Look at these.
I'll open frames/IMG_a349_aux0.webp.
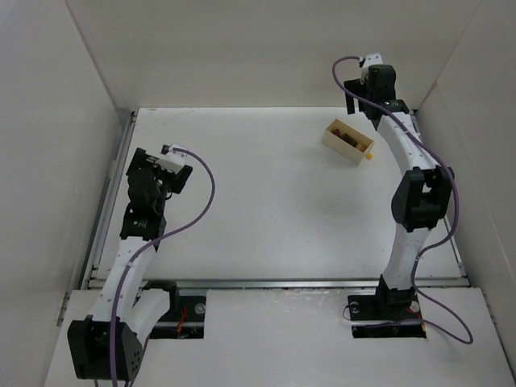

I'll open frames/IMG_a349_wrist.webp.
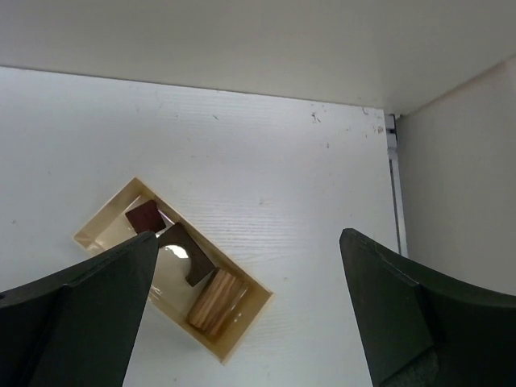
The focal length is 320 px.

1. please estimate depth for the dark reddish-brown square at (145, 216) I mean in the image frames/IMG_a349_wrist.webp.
roughly 32.0 centimeters
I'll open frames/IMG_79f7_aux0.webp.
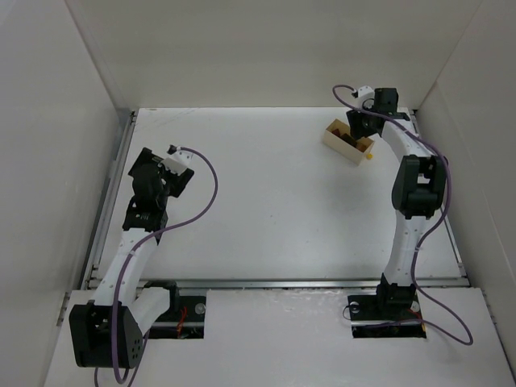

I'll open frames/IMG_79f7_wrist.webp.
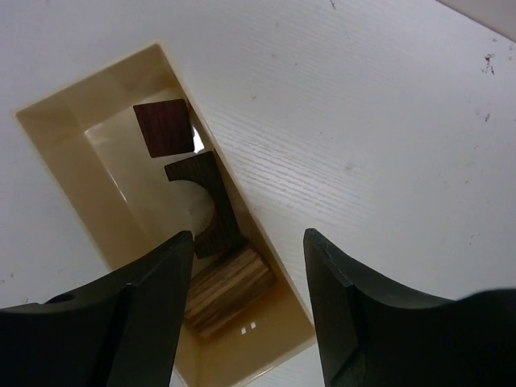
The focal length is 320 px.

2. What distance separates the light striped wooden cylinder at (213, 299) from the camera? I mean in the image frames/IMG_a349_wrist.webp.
roughly 31.6 centimeters
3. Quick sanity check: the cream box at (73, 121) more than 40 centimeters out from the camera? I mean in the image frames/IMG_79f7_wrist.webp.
no
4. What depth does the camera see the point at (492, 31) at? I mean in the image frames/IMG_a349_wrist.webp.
roughly 29.3 centimeters
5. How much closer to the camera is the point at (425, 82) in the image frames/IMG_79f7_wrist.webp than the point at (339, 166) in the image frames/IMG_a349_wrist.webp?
18.2 centimeters
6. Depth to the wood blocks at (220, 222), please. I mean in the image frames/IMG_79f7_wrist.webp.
roughly 19.7 centimeters
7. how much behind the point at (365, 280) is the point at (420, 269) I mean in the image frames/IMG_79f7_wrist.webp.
roughly 16.6 centimeters
